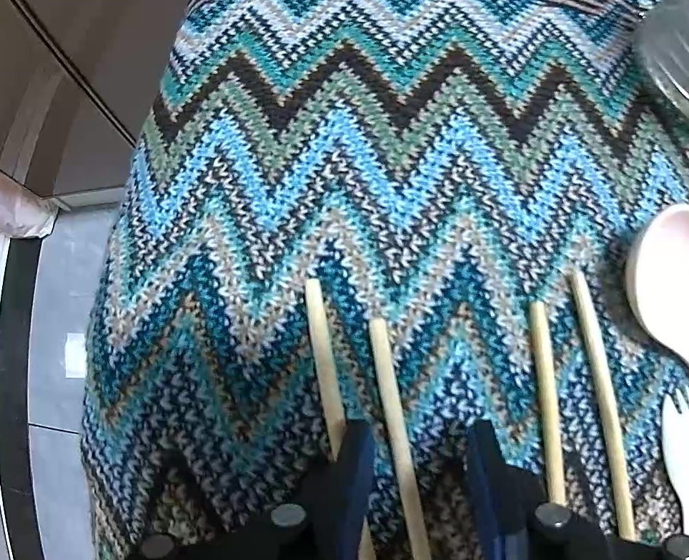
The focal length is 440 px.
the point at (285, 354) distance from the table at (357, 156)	7.2cm
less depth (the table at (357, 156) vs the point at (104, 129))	the table at (357, 156)
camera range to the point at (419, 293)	14.0cm
